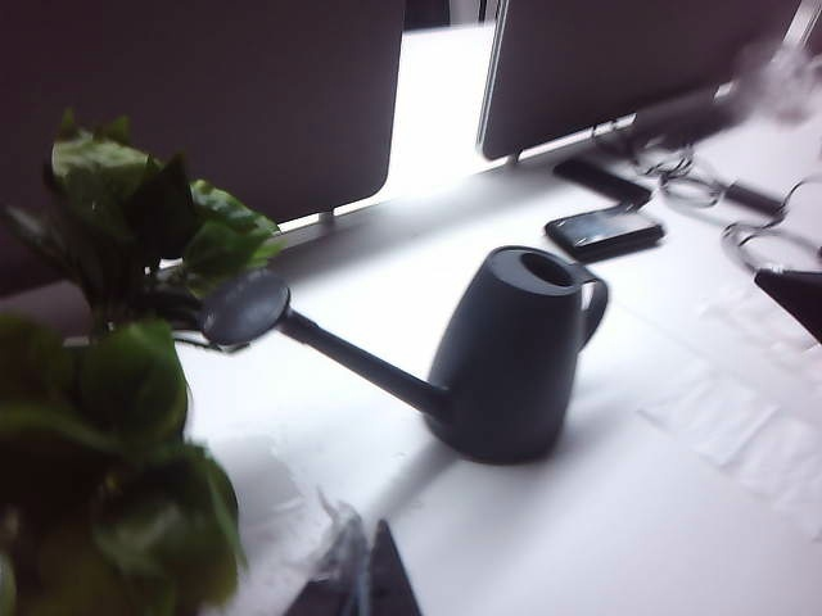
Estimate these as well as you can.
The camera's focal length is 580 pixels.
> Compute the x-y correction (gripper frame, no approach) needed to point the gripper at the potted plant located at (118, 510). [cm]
11.8 centimetres left / 11.2 centimetres down
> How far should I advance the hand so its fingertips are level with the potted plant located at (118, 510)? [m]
0.107 metres
